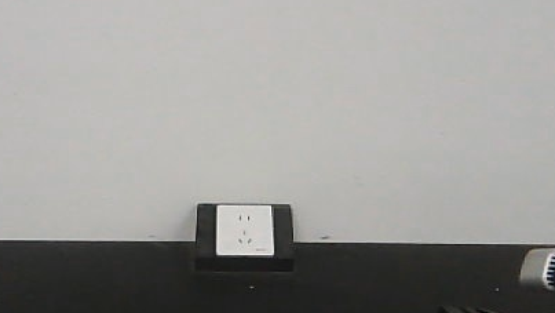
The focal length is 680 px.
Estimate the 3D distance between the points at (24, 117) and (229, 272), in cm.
37.8
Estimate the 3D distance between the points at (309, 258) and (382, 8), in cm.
37.6
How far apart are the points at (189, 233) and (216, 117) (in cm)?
19.4
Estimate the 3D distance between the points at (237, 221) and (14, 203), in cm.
35.0
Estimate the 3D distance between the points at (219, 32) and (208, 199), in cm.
25.8
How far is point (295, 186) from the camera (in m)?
1.042
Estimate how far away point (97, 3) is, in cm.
92.8
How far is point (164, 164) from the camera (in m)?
1.032
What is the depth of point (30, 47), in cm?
95.4
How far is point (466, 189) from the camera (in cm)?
104.8
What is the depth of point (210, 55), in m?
0.959
